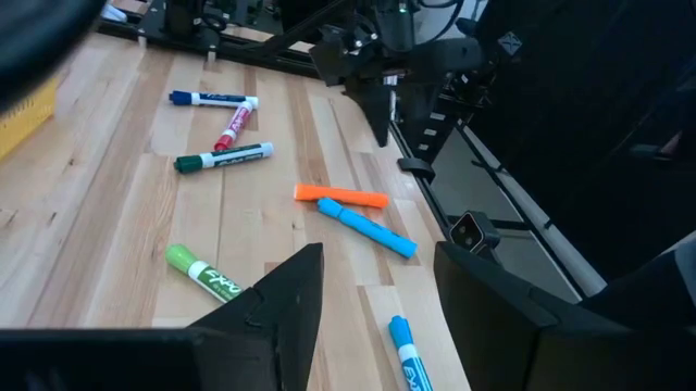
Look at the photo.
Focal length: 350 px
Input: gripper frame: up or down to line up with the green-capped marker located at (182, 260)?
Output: down
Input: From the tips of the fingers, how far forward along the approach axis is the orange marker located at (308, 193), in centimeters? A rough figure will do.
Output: ~30 centimeters
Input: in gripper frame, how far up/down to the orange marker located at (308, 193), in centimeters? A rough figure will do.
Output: down: 8 centimeters
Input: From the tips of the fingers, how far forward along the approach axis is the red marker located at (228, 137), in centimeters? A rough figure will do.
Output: ~34 centimeters
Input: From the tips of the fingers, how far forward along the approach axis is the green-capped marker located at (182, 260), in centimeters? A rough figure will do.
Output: ~16 centimeters
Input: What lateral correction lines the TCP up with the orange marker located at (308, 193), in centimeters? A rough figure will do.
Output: left: 6 centimeters
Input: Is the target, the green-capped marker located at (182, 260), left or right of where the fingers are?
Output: left
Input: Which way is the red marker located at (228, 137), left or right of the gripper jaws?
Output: left
